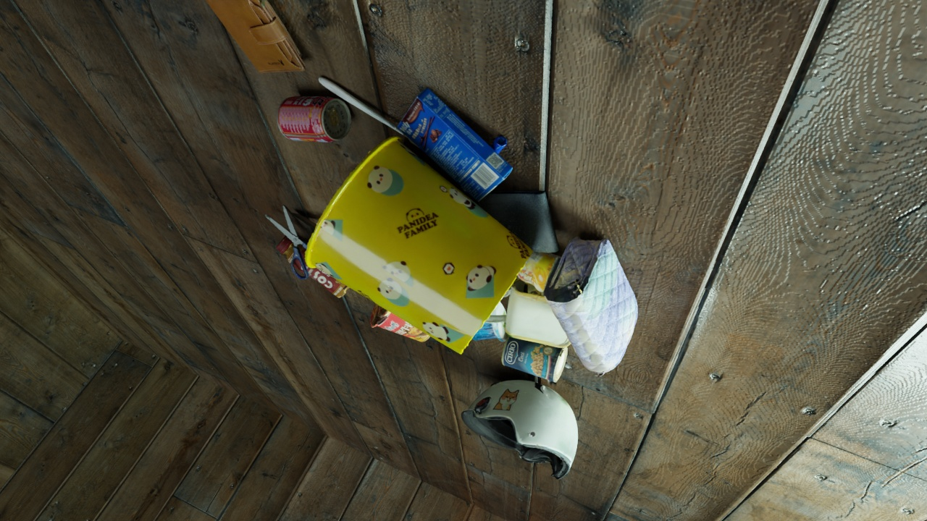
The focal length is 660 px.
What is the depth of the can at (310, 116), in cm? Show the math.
Edge pixels: (277, 119), (351, 119)
Real span ≈ 10.9 cm
Span in pixels = 351 - 277 = 74 px
Depth = focal length · real span / span in pixels = 660 · 10.9 / 74 = 97.2 cm
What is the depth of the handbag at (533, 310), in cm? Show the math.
Edge pixels: (486, 324), (560, 324)
Real span ≈ 12.7 cm
Span in pixels = 560 - 486 = 74 px
Depth = focal length · real span / span in pixels = 660 · 12.7 / 74 = 113.3 cm
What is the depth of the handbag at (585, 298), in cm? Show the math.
Edge pixels: (566, 246), (622, 359)
Real span ≈ 18.7 cm
Span in pixels = √((622 - 566)² + (359 - 246)²) = 126 px
Depth = focal length · real span / span in pixels = 660 · 18.7 / 126 = 98.0 cm
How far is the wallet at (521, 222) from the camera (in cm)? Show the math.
Edge pixels: (479, 204), (548, 204)
Real span ≈ 10.3 cm
Span in pixels = 548 - 479 = 69 px
Depth = focal length · real span / span in pixels = 660 · 10.3 / 69 = 98.5 cm
